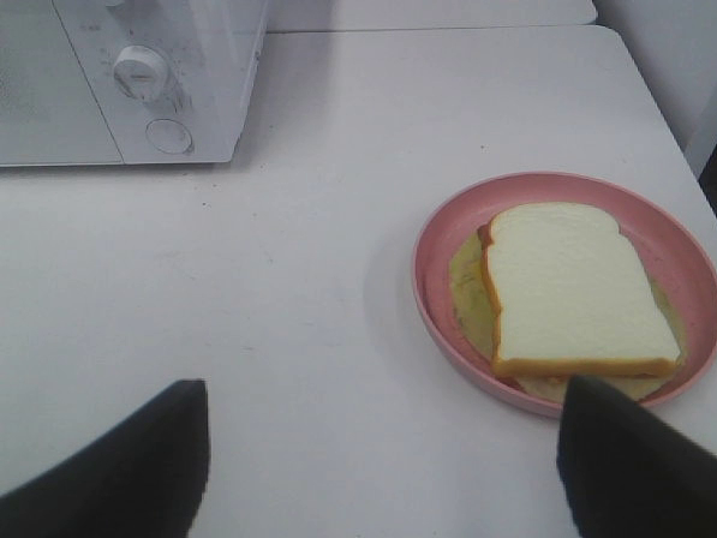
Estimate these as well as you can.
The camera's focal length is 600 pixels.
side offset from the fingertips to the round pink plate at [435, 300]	right by 0.043 m
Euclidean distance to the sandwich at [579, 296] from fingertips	0.291 m
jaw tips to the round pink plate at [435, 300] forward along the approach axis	0.288 m
